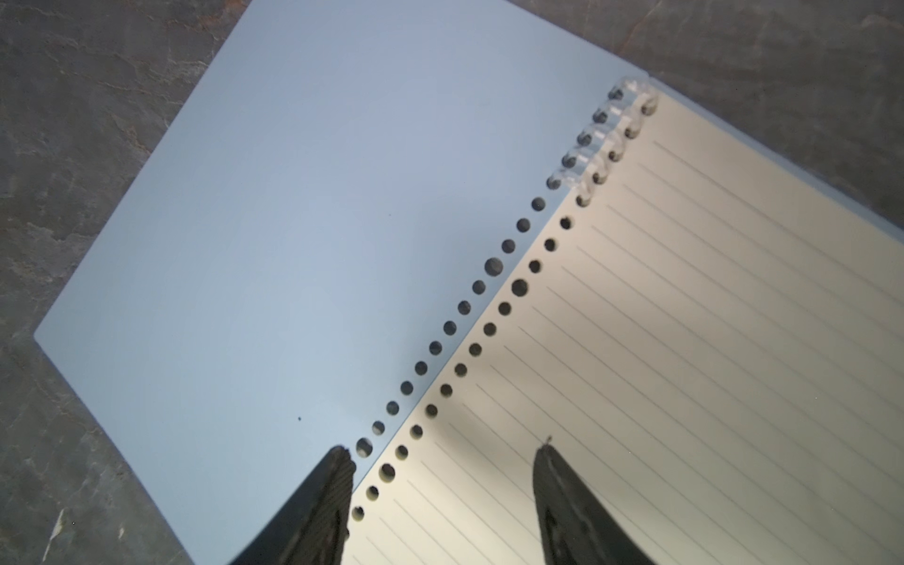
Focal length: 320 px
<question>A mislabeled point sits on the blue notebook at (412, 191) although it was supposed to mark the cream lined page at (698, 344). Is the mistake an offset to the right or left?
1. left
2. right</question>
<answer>1.</answer>
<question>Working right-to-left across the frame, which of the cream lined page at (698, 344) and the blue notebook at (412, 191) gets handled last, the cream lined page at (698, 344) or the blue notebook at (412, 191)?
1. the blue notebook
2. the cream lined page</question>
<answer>1.</answer>
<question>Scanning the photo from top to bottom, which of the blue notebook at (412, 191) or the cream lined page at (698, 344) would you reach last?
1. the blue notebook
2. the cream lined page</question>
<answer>2.</answer>
